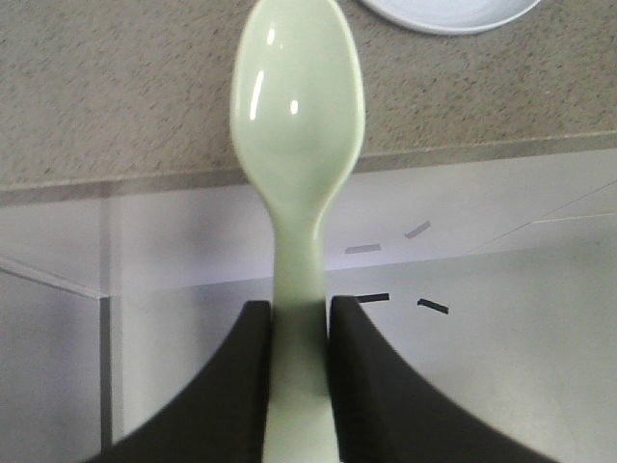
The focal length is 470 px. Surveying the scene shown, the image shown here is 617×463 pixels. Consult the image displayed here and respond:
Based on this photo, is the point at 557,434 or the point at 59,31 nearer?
the point at 59,31

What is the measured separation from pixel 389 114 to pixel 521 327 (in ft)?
3.22

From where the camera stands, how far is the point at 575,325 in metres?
1.16

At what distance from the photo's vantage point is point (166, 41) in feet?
1.21

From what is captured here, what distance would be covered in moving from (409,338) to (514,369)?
0.28m

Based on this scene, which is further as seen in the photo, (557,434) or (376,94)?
(557,434)

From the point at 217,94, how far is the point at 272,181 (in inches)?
9.71

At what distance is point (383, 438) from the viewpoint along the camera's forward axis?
0.207ft

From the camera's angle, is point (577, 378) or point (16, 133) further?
point (577, 378)

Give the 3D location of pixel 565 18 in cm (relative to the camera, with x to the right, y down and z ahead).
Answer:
(22.3, -16.0, 40.0)

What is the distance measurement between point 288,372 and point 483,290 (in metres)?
1.11

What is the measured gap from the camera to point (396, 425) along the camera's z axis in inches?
2.61

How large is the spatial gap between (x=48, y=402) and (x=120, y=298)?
30.5cm

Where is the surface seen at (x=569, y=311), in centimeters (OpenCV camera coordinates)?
(65.2, 24.2, 115.0)

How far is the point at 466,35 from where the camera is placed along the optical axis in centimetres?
38.4

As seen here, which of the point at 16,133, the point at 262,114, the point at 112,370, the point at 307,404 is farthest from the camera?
the point at 112,370

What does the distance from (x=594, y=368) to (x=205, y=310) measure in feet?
3.16

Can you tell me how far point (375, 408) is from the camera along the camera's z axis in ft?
0.23

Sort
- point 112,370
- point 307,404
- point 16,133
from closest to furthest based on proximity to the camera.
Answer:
point 307,404, point 16,133, point 112,370

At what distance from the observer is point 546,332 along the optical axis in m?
1.16

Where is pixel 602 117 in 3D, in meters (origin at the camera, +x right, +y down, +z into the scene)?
(0.236, -0.072, 0.371)

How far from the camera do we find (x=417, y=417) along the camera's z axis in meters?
0.07

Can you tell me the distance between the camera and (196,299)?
1166mm
